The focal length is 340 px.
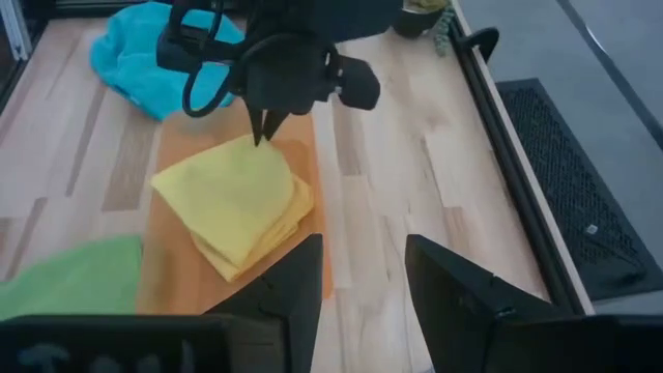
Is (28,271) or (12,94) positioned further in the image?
(12,94)

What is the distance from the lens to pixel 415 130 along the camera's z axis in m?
0.500

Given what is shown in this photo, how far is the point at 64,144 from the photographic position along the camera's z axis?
1.555 feet

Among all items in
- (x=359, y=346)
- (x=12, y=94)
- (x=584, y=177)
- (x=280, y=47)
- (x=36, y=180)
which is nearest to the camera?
(x=280, y=47)

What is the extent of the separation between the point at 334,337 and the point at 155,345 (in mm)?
355

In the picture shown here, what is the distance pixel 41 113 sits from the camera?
50.1cm

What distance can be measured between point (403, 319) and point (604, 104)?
1.951 metres

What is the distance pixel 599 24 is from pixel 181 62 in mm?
2641

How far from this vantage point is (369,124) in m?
0.504

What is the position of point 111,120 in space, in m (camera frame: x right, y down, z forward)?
(-0.331, -0.101, 0.496)

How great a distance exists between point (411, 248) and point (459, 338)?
3.3 cm

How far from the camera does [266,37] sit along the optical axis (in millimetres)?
244

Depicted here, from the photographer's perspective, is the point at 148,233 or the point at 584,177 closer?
the point at 148,233

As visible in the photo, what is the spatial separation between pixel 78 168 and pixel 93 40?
0.273m

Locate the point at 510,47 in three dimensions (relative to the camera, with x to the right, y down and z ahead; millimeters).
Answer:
(1016, -809, 1909)

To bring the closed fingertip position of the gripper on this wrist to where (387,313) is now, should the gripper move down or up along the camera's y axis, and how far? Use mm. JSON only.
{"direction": "down", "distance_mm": 121}

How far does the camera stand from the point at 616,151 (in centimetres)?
154.4

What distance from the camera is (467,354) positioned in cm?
6.8

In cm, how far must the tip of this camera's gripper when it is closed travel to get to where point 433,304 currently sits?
3.1

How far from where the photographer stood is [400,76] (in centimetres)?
55.5

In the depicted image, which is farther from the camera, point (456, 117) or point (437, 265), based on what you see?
point (456, 117)

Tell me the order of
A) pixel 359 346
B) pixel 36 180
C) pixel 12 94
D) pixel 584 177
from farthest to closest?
pixel 584 177
pixel 12 94
pixel 36 180
pixel 359 346

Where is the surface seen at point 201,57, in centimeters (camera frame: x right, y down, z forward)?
(-10.0, -10.0, 25.4)

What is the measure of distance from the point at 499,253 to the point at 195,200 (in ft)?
1.203

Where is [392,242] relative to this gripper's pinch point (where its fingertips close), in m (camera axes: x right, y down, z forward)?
(0.062, 0.049, 0.304)

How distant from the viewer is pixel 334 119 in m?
0.507

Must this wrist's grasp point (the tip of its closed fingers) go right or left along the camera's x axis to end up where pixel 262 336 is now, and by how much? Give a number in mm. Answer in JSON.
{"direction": "left", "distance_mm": 20}
